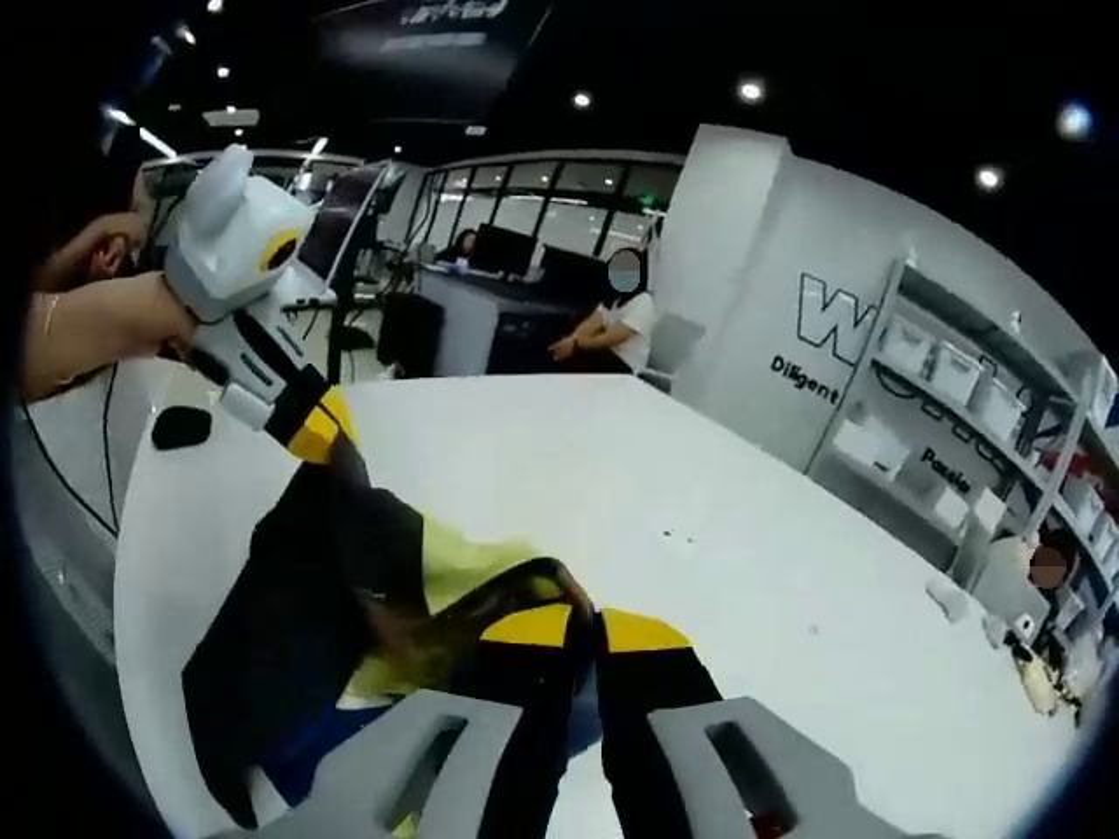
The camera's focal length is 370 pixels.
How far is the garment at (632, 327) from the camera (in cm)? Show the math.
Actual size ~ 37.8 cm
Opposite edges: (624, 302), (645, 365)
Size in pixels = sqrt((645 - 624)**2 + (365 - 302)**2) = 66 px
Distance from the camera = focal length * actual size / size in pixels = 370 * 37.8 / 66 = 211.9 cm
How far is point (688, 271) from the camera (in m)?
2.270
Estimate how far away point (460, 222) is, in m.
4.713
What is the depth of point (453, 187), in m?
4.769
